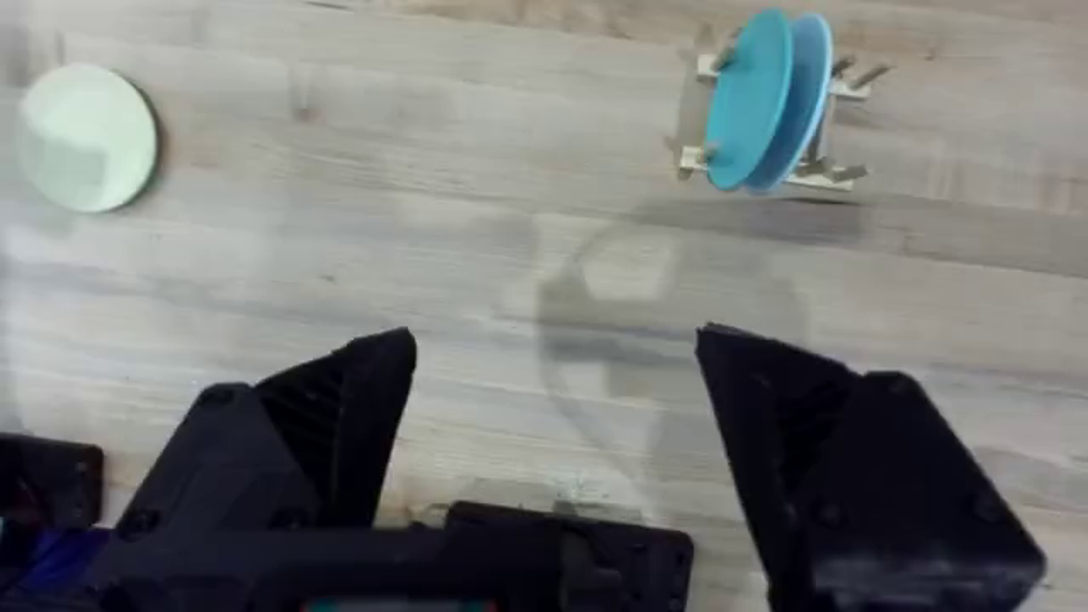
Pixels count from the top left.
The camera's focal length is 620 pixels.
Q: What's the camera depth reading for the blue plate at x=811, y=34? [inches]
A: The blue plate at x=811, y=34 has a depth from the camera of 14.7 in.
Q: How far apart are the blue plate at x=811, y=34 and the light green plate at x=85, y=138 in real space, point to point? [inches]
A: Going straight from the blue plate at x=811, y=34 to the light green plate at x=85, y=138 covers 21.5 in.
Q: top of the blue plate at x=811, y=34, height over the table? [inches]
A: Measured up from the table, the highest point of the blue plate at x=811, y=34 is at 4.7 in.
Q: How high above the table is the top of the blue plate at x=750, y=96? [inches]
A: Measured up from the table, the highest point of the blue plate at x=750, y=96 is at 4.4 in.
